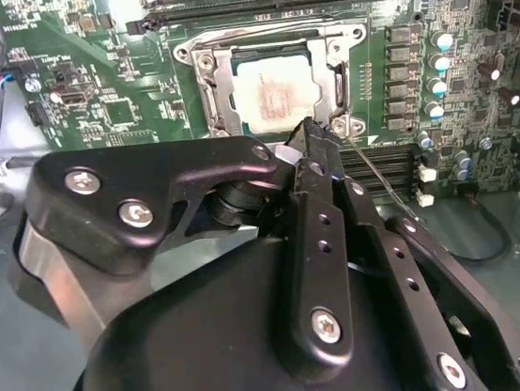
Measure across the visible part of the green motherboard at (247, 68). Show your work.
Real size ≈ 27.7 cm
Edges: (7, 68), (513, 68)
Size in the image = 513 - 7 = 506 px
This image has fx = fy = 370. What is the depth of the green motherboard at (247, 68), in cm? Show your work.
Distance = focal length · real size / size in the image = 370 · 27.7 / 506 = 20.3 cm
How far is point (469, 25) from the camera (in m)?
0.196
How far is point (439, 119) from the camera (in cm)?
22.6
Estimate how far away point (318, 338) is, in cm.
5.9
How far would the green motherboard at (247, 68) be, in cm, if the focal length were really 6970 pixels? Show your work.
Distance = focal length · real size / size in the image = 6970 · 27.7 / 506 = 381.6 cm
